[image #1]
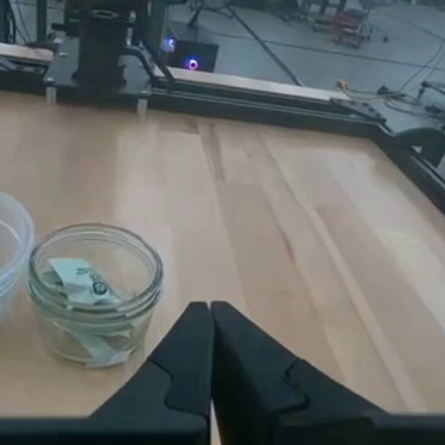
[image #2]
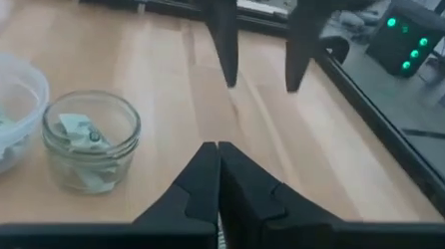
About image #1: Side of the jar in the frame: left.
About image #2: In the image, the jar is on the left.
